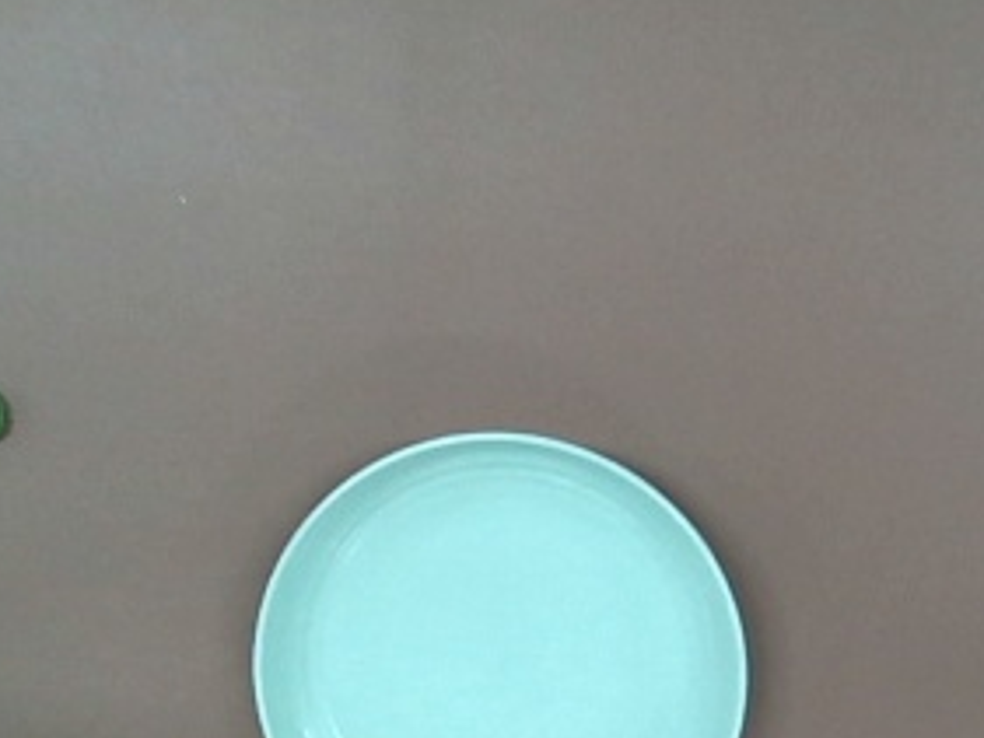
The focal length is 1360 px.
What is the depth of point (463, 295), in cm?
54.2
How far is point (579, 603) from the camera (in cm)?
55.8
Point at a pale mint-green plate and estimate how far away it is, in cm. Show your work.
Pixel: (502, 659)
Endpoints: (257, 671), (744, 671)
Size in pixels = 744 - 257 = 487 px
True size ≈ 19.9 cm
Depth = focal length × true size / size in pixels = 1360 × 19.9 / 487 = 55.6 cm
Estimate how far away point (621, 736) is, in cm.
56.7
